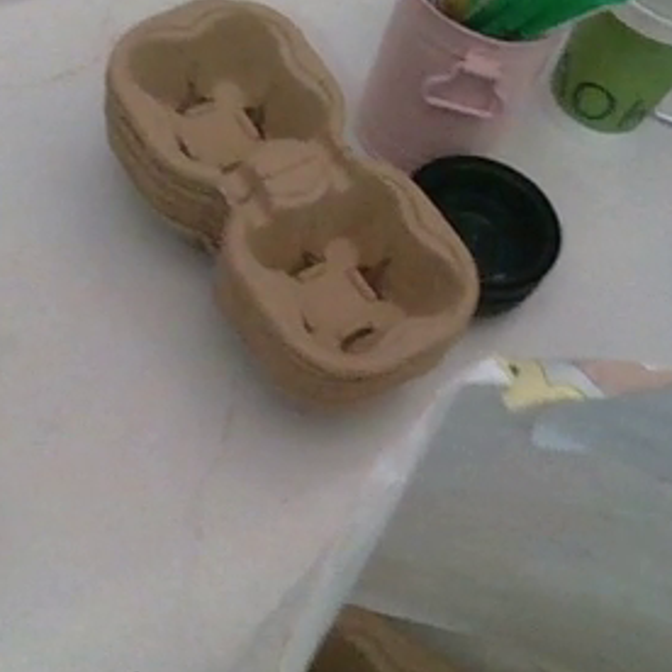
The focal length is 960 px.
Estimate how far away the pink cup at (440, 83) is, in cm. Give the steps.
Physical size ≈ 8.1 cm
Edges: (377, 51), (508, 117)
Size in pixels = √((508 − 377)² + (117 − 51)²) = 147 px
Depth = focal length × physical size / size in pixels = 960 × 8.1 / 147 = 52.9 cm
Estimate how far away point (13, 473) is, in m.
0.44
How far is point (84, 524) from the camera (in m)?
0.43
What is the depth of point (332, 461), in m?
0.47
